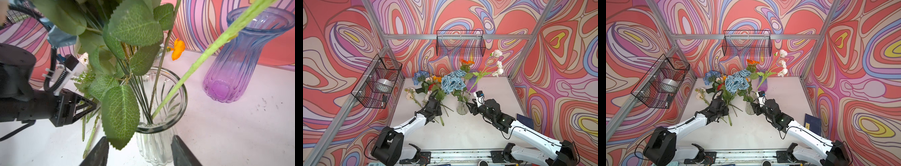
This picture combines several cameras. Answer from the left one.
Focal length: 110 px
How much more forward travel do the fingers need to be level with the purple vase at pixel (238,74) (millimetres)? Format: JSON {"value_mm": 177}
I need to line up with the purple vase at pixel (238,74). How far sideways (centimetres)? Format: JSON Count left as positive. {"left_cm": -23.8}
